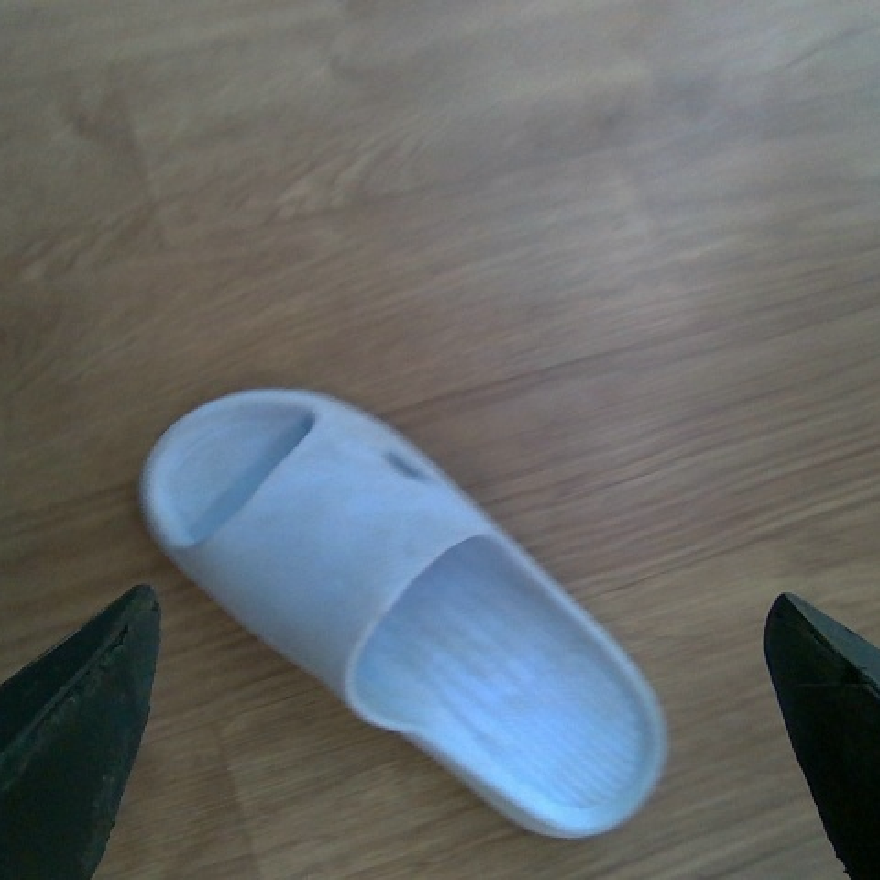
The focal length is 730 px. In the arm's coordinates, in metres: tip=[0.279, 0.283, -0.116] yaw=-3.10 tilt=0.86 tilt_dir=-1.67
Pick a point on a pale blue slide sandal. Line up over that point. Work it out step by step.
Pale blue slide sandal: pixel (314, 516)
Where the gripper would land: (339, 663)
Gap right in the image ≈ -0.012 m
Gap up in the image ≈ 0.056 m
Image right, in the arm's axes = (cos(yaw), sin(yaw)) = (cos(-3.10), sin(-3.10)) = (-0.999, -0.042)
Image up, in the arm's axes = (-sin(yaw), cos(yaw)) = (0.042, -0.999)
Move = gap right * image right + gap up * image up = -0.012 * (-0.999, -0.042) + 0.056 * (0.042, -0.999) = (0.014, -0.055) m
Goal = tip + move = (0.279, 0.283) + (0.014, -0.055) = (0.293, 0.228) m
Distance to move = sqrt(0.014^2 + (-0.055)^2) = 0.057 m
Already lined up (within 0.02 m)? 0.057 >= 0.02, so no
